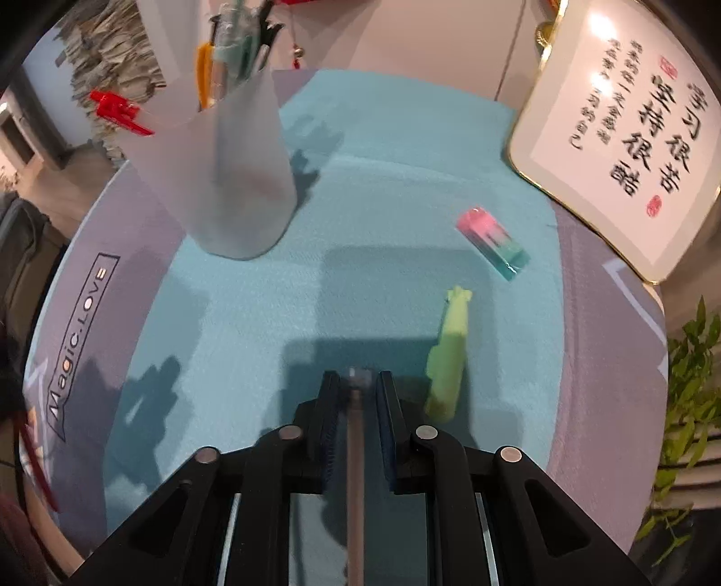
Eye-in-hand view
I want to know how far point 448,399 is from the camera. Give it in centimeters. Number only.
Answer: 11.4
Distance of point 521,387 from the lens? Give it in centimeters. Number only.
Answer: 12.3
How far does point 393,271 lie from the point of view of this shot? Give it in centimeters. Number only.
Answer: 14.6
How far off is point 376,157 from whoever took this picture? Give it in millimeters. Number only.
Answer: 179
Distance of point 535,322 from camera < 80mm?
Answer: no
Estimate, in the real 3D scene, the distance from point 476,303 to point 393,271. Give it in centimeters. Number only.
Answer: 4.8
